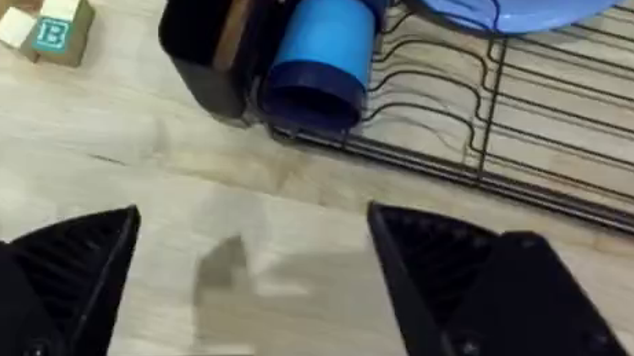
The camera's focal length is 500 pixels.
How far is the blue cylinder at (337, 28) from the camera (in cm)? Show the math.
Real size ≈ 6.2 cm
Edge pixels: (290, 18), (373, 37)
Size in pixels = √((373 - 290)² + (37 - 18)²) = 85 px
Distance from the camera = focal length · real size / size in pixels = 500 · 6.2 / 85 = 36.5 cm
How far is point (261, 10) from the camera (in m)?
0.34
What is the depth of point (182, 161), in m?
0.43
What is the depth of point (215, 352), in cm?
39.1
